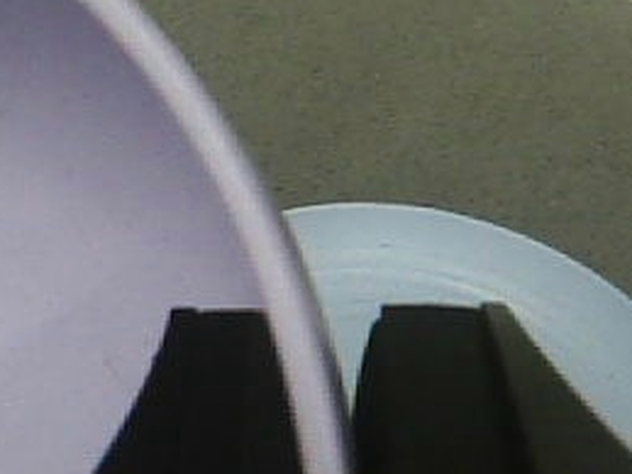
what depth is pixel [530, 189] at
Around 554 millimetres.
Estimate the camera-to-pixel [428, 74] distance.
Around 618 millimetres.
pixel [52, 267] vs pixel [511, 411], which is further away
Pixel [52, 267].
